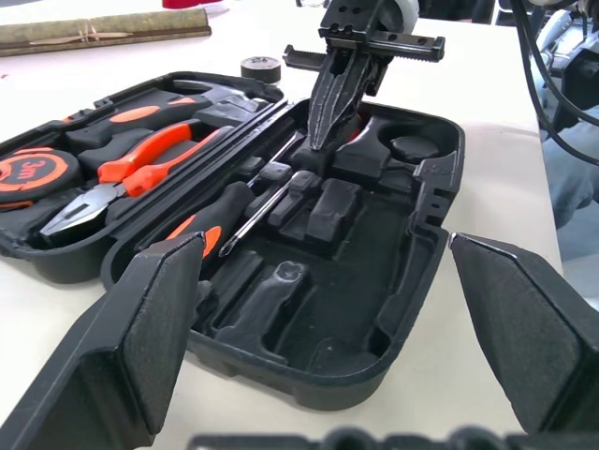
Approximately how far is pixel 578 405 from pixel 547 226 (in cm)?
21.2

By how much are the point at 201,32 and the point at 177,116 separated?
1.267 ft

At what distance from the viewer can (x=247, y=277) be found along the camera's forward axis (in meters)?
0.175

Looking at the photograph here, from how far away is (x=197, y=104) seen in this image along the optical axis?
1.028 feet

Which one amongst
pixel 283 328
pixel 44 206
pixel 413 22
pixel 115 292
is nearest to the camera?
pixel 115 292

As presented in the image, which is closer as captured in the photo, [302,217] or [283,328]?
[283,328]

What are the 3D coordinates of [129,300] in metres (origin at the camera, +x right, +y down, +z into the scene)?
(-0.030, 0.013, 0.066)

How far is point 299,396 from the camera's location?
0.428 feet

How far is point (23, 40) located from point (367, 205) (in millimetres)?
566

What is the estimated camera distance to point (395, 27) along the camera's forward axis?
248mm

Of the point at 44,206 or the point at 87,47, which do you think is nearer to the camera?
the point at 44,206

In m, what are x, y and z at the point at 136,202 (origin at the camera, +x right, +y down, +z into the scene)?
(-0.087, -0.013, 0.199)

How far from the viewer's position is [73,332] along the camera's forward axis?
0.202ft

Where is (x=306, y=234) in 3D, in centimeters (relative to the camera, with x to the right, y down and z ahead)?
(0.4, 0.5, 19.8)

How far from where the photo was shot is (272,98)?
1.084 feet

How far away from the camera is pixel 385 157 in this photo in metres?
0.251

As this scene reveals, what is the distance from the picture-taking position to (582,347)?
2.25 inches

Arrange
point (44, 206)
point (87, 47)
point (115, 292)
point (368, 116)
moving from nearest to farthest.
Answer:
point (115, 292), point (44, 206), point (368, 116), point (87, 47)

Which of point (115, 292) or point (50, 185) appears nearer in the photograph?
point (115, 292)

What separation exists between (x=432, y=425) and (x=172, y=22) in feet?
2.112

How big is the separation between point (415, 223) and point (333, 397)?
101mm

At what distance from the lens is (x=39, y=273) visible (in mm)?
184

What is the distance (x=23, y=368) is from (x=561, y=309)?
0.648 feet
